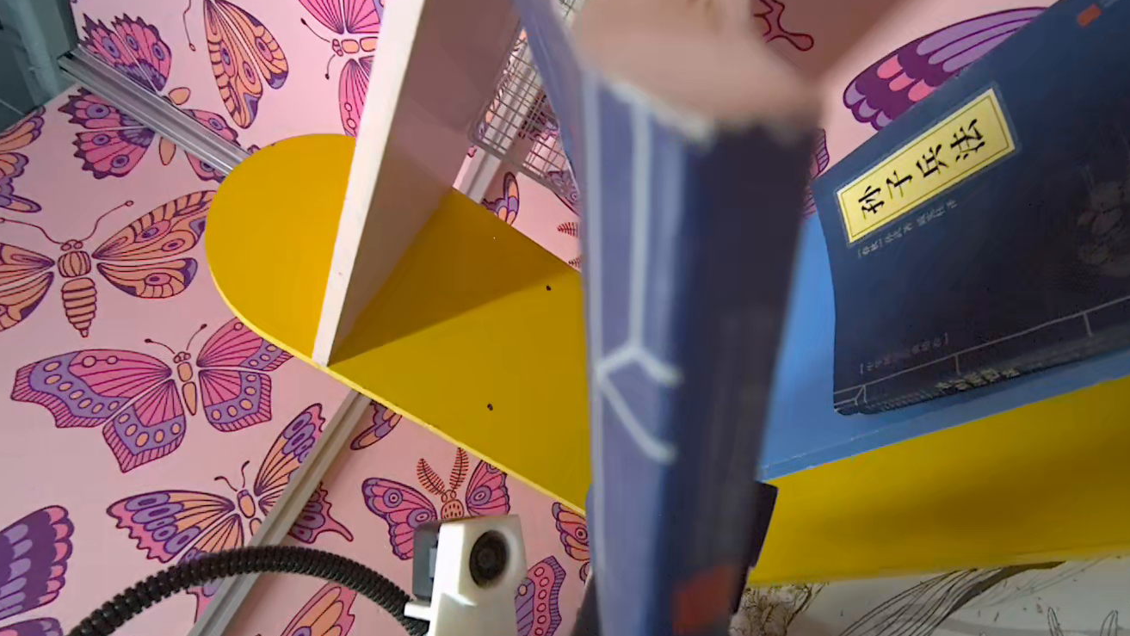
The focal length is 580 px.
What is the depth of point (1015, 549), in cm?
33.1
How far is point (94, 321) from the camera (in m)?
0.71
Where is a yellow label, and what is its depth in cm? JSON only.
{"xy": [965, 142], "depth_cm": 25.8}
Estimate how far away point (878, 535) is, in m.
0.42
